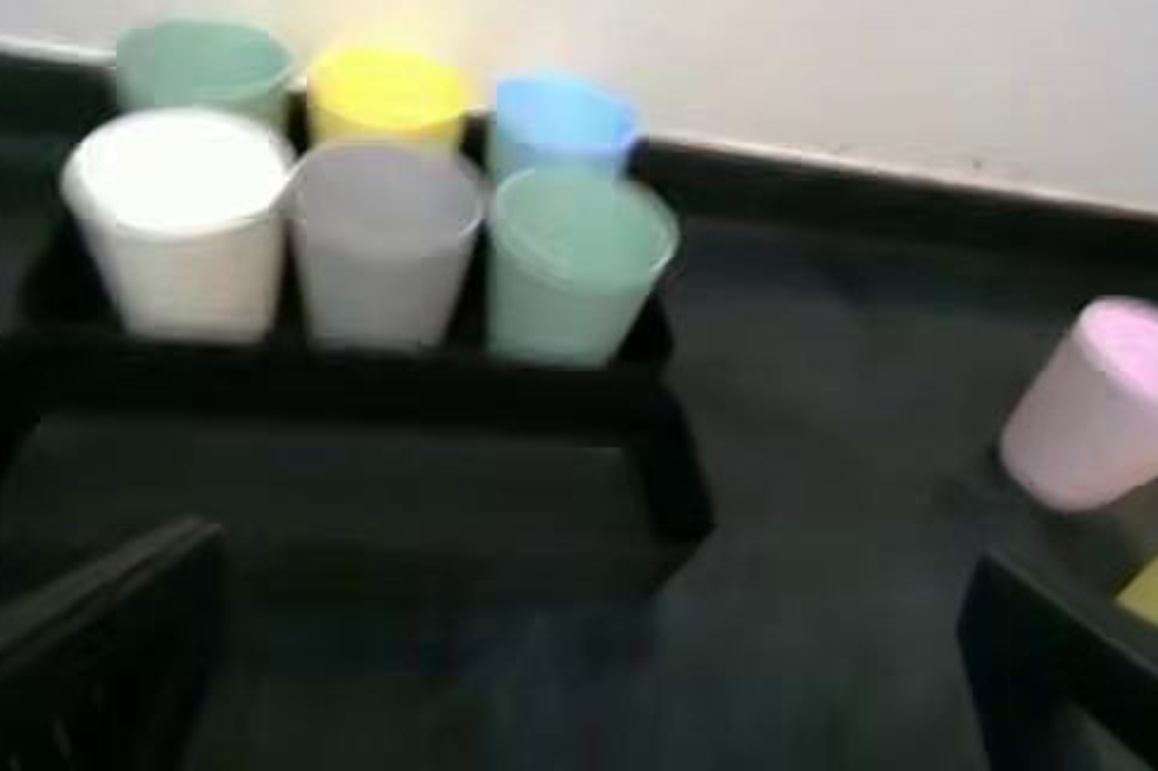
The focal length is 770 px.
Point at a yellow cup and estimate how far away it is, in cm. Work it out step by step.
Pixel: (386, 93)
Opposite edges: (310, 92), (471, 104)
Apparent span = √((471 − 310)² + (104 − 92)²) = 161 px
Real span ≈ 7.1 cm
Depth = focal length × real span ÷ apparent span = 770 × 7.1 ÷ 161 = 34.0 cm
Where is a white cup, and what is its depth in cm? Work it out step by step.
Pixel: (174, 177)
Opposite edges: (159, 336), (182, 111)
Apparent span = √((182 − 159)² + (336 − 111)²) = 226 px
Real span ≈ 8.4 cm
Depth = focal length × real span ÷ apparent span = 770 × 8.4 ÷ 226 = 28.6 cm
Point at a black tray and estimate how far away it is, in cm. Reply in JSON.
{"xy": [63, 303], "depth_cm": 30.3}
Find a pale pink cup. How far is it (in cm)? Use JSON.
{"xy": [1140, 393], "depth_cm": 32.4}
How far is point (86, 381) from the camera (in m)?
0.28
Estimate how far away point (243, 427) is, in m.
0.30
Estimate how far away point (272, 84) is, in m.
0.33
